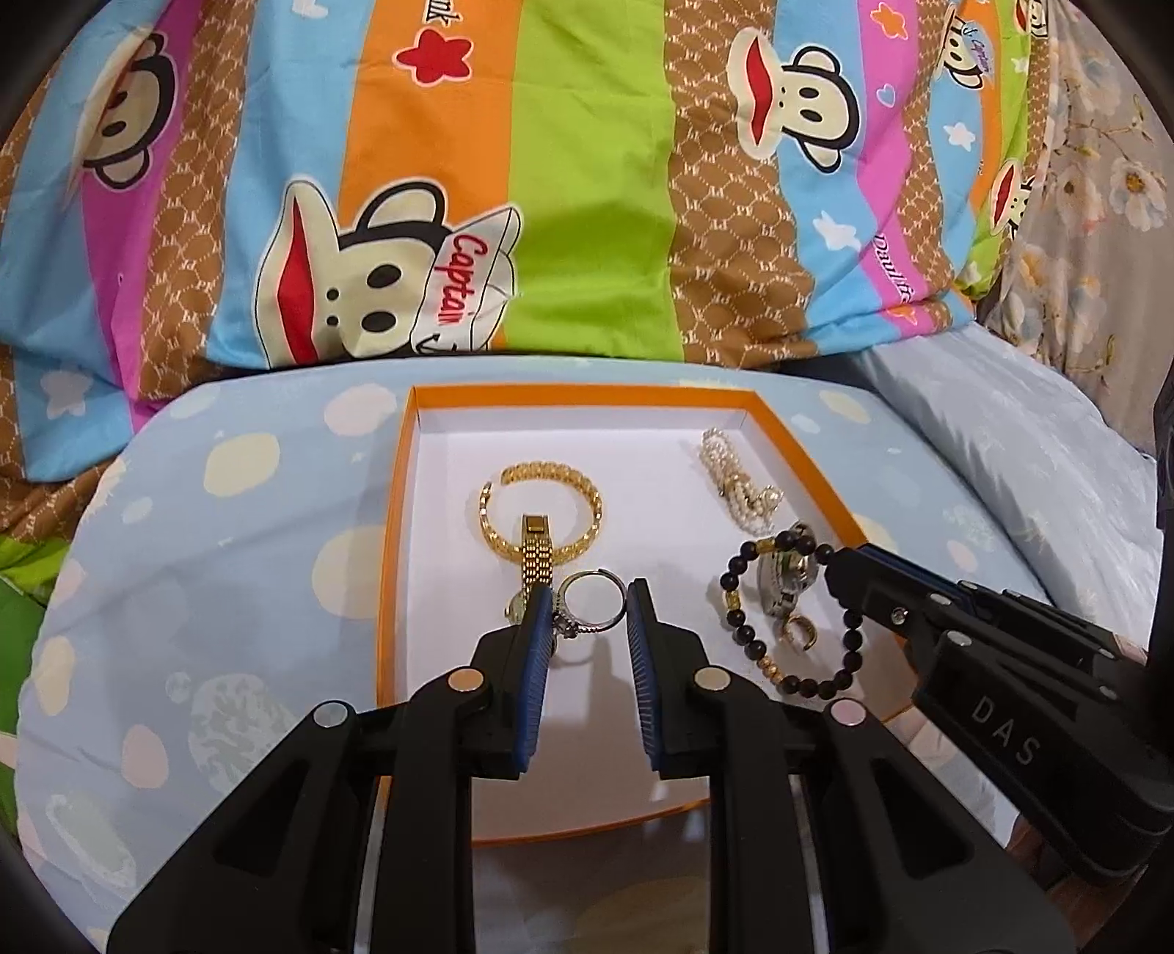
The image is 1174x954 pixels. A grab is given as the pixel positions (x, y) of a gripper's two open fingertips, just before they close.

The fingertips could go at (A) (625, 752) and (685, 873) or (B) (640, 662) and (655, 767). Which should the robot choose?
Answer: A

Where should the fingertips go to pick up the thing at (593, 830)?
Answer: [[579, 794], [594, 865]]

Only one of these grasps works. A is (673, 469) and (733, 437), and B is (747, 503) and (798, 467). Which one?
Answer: A

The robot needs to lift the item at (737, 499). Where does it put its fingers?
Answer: [[703, 498], [755, 476]]

